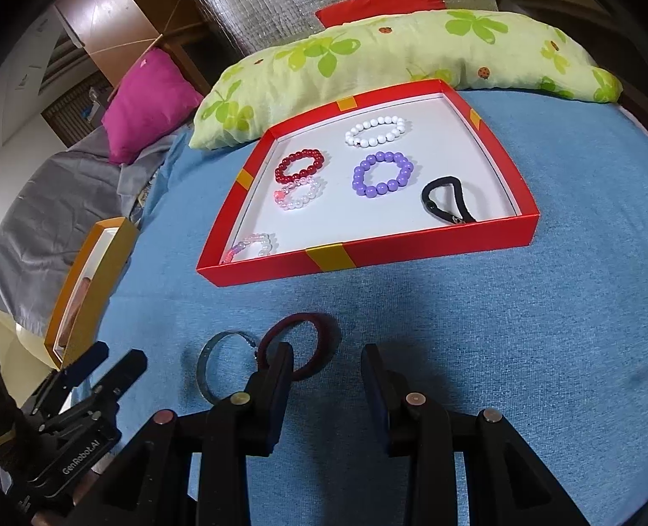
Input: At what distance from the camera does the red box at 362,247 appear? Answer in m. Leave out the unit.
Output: 0.158
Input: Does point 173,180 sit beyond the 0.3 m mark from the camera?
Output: yes
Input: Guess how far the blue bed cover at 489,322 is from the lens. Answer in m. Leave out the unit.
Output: 0.122
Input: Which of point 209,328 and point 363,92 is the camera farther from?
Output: point 363,92
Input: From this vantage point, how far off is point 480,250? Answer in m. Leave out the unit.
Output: 0.146
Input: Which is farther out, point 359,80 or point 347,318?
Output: point 359,80
